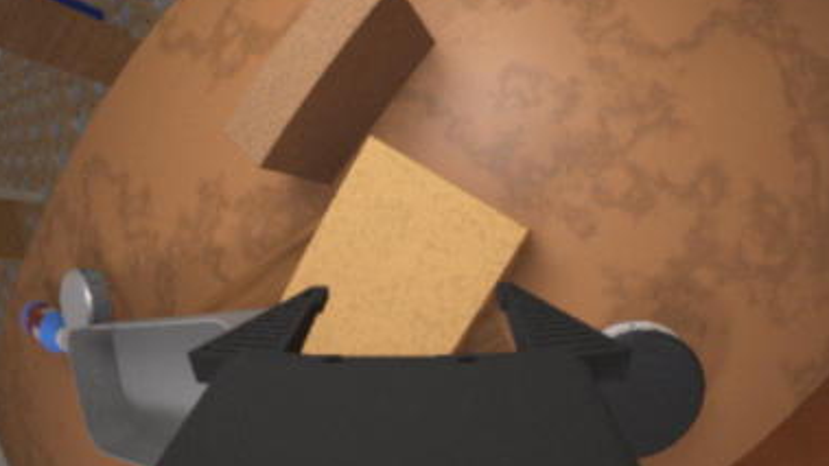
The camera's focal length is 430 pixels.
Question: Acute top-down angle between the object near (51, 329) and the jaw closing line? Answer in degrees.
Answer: roughly 6 deg

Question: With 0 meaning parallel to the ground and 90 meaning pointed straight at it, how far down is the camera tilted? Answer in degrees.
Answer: roughly 72 deg

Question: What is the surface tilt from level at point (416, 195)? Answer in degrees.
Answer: roughly 0 deg

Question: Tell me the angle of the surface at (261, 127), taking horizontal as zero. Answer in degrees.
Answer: roughly 0 deg

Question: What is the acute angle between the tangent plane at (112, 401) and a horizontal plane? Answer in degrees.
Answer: roughly 89 deg

